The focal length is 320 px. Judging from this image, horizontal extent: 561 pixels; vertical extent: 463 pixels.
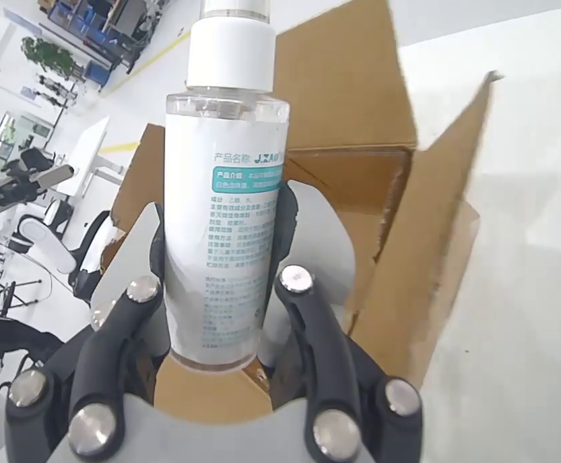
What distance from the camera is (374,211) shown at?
1.528 ft

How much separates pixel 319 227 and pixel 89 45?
7.049m

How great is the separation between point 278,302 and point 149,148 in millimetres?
407

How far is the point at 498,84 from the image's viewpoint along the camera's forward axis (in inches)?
15.90

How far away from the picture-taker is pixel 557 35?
371 millimetres

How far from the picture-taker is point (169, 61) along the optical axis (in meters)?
3.553

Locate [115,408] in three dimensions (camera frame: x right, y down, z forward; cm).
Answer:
(-3.1, 3.4, 5.8)

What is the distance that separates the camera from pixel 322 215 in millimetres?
105

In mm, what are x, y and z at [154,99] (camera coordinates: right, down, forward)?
(-1468, -1536, 3474)

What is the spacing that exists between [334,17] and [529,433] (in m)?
0.382

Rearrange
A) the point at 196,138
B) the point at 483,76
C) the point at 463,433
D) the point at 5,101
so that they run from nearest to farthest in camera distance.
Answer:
the point at 196,138 → the point at 463,433 → the point at 483,76 → the point at 5,101

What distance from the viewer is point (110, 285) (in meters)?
0.087

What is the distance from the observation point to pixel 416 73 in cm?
48.7

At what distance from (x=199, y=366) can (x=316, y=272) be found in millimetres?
59

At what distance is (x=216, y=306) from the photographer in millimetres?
107

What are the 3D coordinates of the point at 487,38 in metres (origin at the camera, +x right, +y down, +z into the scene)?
(0.269, -0.249, 0.428)

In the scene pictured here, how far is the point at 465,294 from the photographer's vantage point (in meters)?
0.365

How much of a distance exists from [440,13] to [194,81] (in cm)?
157.0

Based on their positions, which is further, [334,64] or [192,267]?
[334,64]

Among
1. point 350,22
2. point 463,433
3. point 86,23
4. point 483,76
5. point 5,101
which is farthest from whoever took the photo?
point 5,101

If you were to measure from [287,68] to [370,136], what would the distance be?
104 millimetres

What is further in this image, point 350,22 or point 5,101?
point 5,101

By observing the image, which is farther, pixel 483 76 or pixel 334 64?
pixel 483 76
